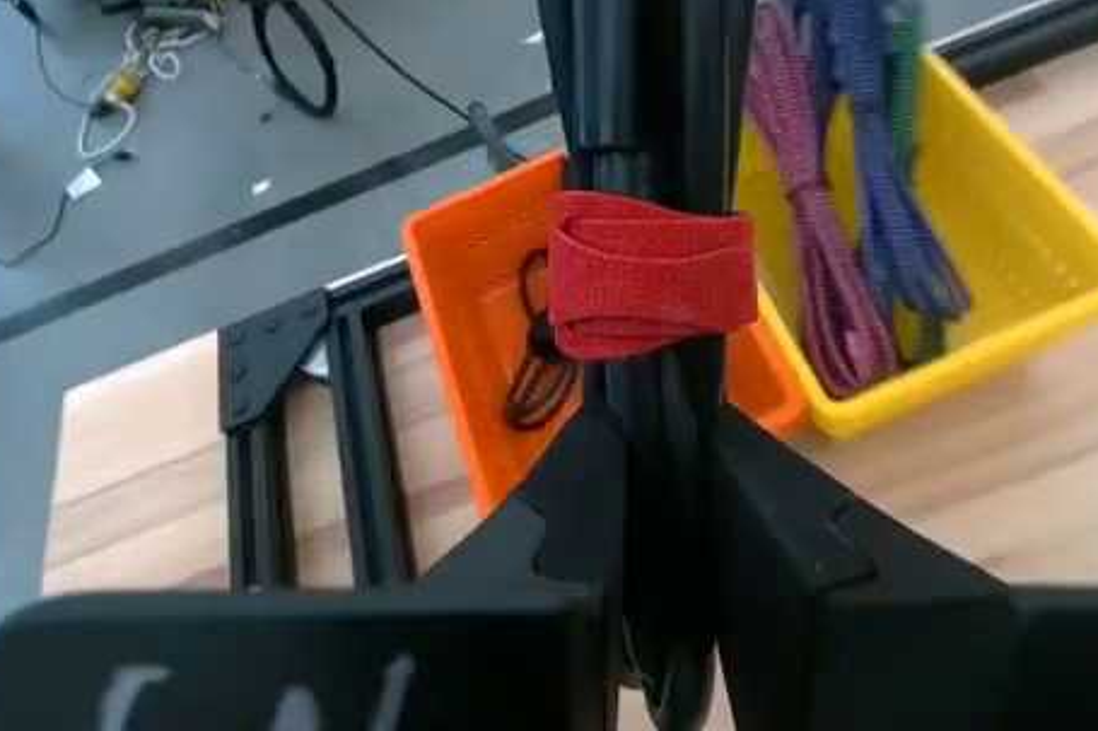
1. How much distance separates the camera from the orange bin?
about 13.6in
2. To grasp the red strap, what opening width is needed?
about 0.7in
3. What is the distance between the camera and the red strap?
about 3.3in
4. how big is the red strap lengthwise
about 1.0in
